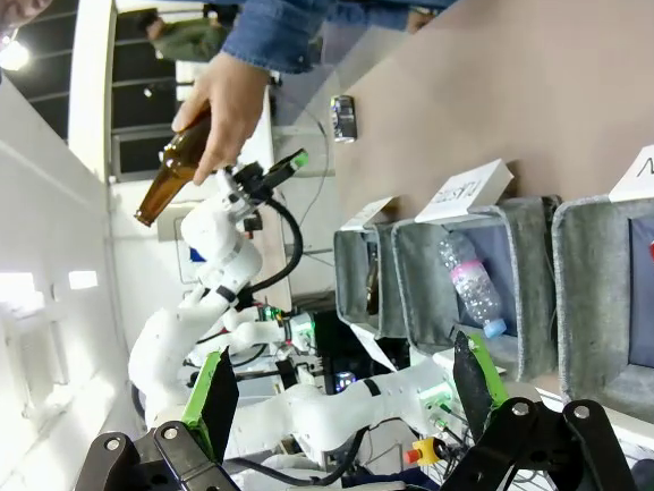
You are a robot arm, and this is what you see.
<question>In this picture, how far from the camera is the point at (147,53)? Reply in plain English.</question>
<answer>It's 4.49 metres away.</answer>
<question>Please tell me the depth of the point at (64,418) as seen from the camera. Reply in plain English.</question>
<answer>Roughly 2.37 metres.</answer>
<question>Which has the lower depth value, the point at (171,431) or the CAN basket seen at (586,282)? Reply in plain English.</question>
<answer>The nearer one is the point at (171,431).</answer>
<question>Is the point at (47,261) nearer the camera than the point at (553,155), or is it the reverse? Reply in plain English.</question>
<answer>The point at (553,155) is closest.</answer>
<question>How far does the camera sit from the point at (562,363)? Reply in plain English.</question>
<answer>It's roughly 0.33 metres from the lens.</answer>
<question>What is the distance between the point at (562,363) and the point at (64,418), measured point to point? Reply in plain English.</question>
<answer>About 3.16 metres apart.</answer>
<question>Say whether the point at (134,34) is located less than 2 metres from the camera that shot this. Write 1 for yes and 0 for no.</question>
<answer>0</answer>
